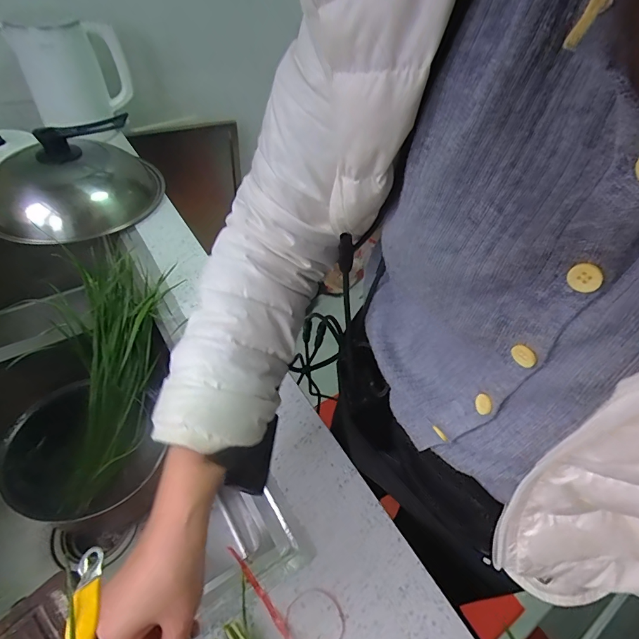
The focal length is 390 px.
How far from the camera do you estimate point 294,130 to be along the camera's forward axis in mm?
255

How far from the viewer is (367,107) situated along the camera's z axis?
0.649 ft

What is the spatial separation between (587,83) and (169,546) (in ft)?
1.12

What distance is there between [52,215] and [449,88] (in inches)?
28.72

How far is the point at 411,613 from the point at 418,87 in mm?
427

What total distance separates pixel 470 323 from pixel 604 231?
3.07 inches

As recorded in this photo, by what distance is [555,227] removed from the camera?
0.17 metres

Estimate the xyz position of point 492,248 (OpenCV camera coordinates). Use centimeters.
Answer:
(8.1, -3.3, 18.5)

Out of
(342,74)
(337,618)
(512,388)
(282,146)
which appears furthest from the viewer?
(337,618)

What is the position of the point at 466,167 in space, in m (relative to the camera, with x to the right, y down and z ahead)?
(0.069, -0.071, 0.185)

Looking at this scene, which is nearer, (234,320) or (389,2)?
(389,2)

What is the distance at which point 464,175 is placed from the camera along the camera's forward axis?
0.19m

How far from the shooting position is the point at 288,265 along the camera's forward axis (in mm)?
325

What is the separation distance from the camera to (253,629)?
1.163 ft

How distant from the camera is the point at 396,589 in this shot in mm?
380

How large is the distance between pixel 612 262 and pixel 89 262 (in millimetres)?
804

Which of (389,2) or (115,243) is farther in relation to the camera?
(115,243)

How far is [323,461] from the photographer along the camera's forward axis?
1.507ft

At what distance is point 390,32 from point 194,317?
23.1cm

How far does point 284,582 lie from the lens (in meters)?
0.38

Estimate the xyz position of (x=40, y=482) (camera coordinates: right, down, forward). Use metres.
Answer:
(-0.378, 0.221, 0.535)

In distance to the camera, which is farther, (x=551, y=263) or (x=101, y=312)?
(x=101, y=312)

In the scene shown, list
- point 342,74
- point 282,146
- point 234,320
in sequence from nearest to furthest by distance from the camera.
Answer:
point 342,74 → point 282,146 → point 234,320
